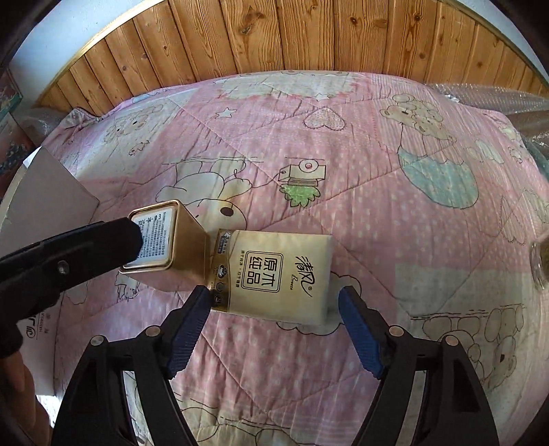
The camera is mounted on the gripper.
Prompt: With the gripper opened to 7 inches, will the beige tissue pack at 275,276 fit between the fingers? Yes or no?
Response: yes

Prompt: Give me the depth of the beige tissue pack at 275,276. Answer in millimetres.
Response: about 118 millimetres

